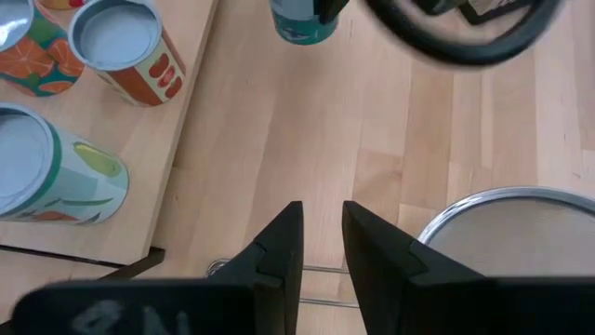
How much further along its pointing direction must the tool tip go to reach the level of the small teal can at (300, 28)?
Approx. 194 mm
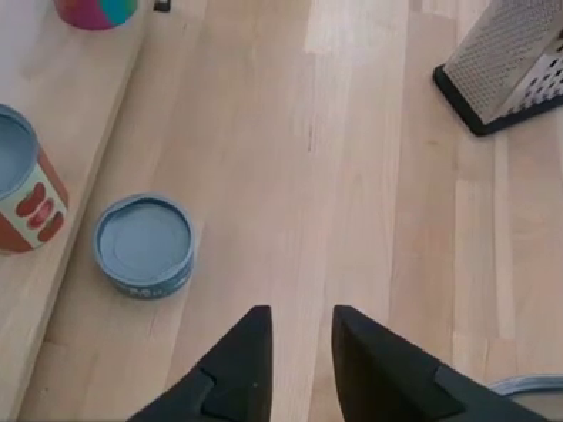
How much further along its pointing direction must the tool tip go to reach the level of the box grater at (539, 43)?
Approx. 253 mm
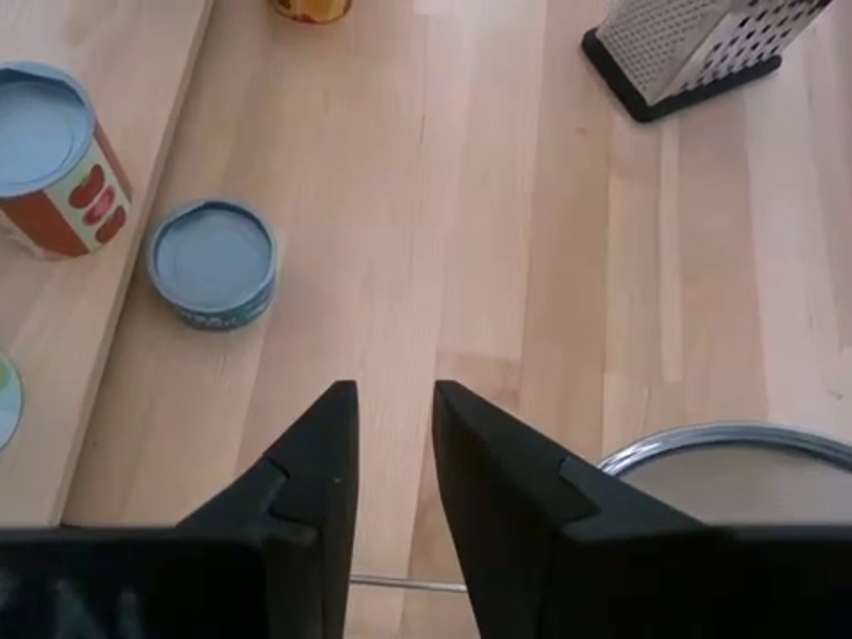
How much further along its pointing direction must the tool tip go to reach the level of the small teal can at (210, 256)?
Approx. 195 mm
